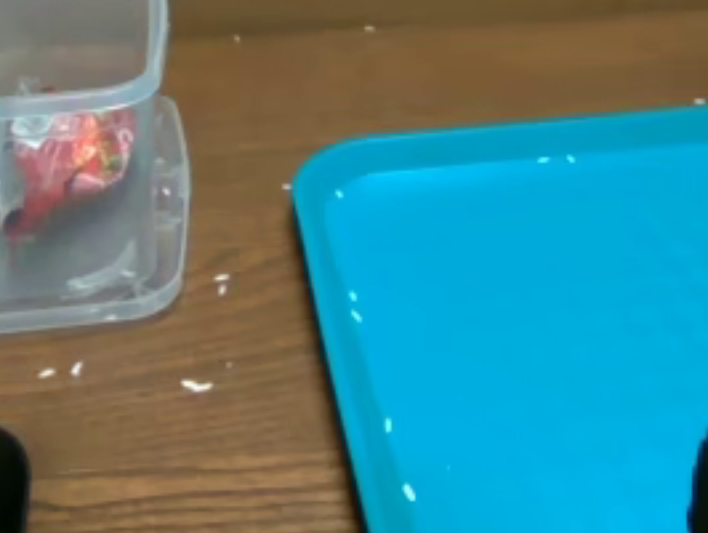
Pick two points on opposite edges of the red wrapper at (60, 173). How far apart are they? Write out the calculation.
Real size ≈ 4.1 cm
Edge pixels: (17, 173), (126, 173)
Size in pixels = 126 - 17 = 109 px
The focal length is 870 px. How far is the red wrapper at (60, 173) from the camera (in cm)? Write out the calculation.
Distance from the camera = focal length · real size / size in pixels = 870 · 4.1 / 109 = 32.7 cm
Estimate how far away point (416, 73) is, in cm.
55.5
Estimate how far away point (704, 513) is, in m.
0.09
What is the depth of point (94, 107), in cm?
30.5
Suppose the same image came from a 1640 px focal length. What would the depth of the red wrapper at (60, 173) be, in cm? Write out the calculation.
Distance from the camera = focal length · real size / size in pixels = 1640 · 4.1 / 109 = 61.7 cm
